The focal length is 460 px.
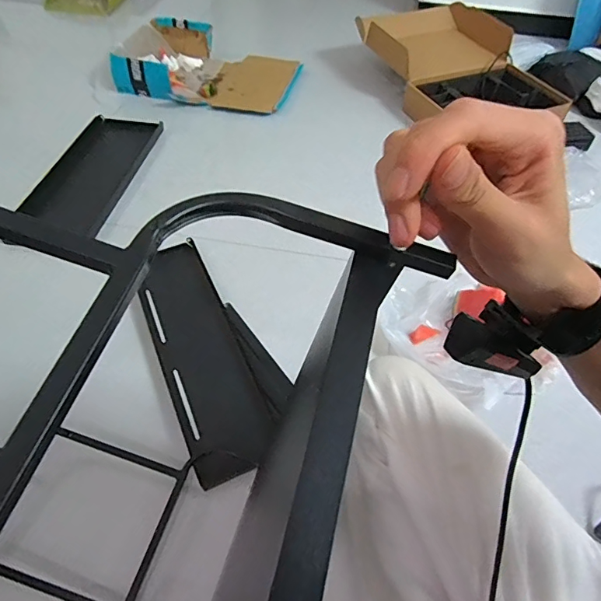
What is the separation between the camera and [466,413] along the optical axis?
1.913 feet

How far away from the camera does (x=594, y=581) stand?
0.467m

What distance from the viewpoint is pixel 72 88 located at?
6.174 ft

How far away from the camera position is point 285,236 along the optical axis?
3.195 feet

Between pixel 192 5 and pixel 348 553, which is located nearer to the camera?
pixel 348 553

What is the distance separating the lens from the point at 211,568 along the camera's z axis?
59.2cm

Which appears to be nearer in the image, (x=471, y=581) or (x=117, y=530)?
(x=471, y=581)

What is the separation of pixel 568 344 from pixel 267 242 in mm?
735

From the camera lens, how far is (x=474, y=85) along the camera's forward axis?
4.430ft

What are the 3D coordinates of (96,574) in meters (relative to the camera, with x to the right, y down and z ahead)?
(-0.260, 0.347, 0.597)

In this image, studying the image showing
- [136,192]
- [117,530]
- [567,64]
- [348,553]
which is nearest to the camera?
[348,553]

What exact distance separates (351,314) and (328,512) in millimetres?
87

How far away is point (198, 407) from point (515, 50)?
5.083 ft

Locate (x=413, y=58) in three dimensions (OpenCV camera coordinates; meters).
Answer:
(0.333, -0.715, 1.338)

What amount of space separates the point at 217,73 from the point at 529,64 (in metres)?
1.018

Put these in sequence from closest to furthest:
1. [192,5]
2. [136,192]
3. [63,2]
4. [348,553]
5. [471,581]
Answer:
1. [471,581]
2. [348,553]
3. [136,192]
4. [63,2]
5. [192,5]

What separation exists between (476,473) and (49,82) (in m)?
2.096

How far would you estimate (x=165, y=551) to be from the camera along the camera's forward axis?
1.984 ft

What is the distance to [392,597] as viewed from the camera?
51.8 cm

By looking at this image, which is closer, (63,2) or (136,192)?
(136,192)

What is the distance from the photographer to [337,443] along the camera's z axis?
0.588 ft

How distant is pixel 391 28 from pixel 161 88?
2.317 feet

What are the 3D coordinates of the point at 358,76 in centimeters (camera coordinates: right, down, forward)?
(19.3, -74.3, 150.4)
